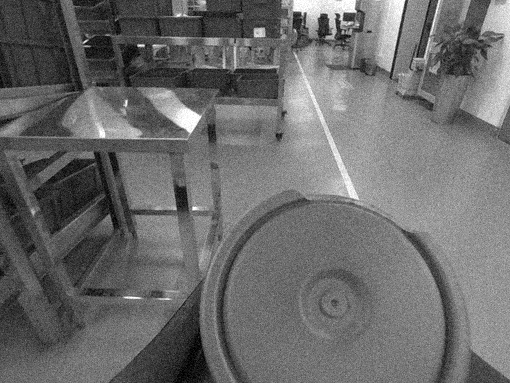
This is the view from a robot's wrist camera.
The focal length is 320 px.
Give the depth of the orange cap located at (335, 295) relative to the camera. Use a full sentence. The camera sees the orange cap located at (335, 295) at a depth of 6.9cm.
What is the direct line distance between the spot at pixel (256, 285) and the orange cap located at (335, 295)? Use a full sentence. The straight-line distance between the spot at pixel (256, 285) and the orange cap located at (335, 295) is 1.7cm.
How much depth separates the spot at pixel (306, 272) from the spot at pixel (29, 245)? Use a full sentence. The depth gap between the spot at pixel (306, 272) and the farther spot at pixel (29, 245) is 108.1cm.
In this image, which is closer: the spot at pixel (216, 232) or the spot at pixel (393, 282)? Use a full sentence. Comparing the spot at pixel (216, 232) with the spot at pixel (393, 282), the nearer to the camera is the spot at pixel (393, 282).
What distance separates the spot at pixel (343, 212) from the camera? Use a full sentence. From the lens, the spot at pixel (343, 212) is about 7.0cm away.
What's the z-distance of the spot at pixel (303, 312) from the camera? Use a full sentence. The spot at pixel (303, 312) has a depth from the camera of 6.9cm.
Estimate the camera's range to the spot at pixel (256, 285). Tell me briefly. The scene depth at the spot at pixel (256, 285) is 6.9cm.
